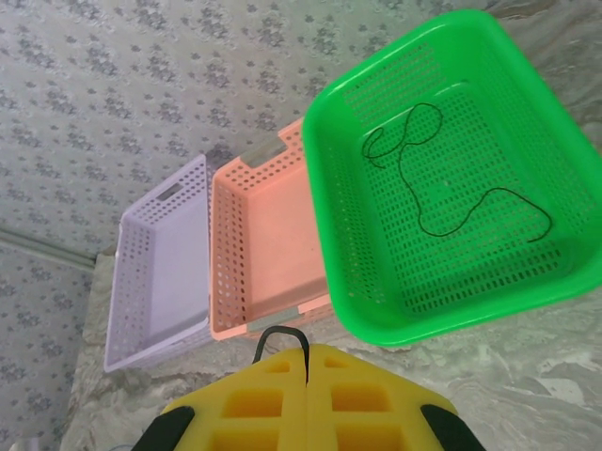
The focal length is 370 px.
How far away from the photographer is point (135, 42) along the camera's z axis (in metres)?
0.541

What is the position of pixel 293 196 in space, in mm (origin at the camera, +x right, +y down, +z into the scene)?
(-16, -49, 619)

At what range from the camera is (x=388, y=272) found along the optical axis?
464mm

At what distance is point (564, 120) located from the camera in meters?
0.322

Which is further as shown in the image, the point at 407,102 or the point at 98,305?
the point at 98,305

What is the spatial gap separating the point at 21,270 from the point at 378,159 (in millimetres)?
867

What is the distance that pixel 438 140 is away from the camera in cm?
49.7

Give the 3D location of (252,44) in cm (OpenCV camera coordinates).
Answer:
(-7.7, -28.3, 56.9)

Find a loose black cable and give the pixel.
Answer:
[400,164]

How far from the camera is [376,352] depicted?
0.440 metres

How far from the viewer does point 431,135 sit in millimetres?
507

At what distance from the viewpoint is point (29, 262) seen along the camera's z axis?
885mm

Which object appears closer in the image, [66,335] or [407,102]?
[407,102]

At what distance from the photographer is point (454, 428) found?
0.185ft

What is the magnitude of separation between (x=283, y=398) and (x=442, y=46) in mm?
519

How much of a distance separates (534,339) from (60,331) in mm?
976

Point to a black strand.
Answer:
(281, 332)

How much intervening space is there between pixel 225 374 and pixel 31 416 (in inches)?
20.75

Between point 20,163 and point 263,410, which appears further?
point 20,163
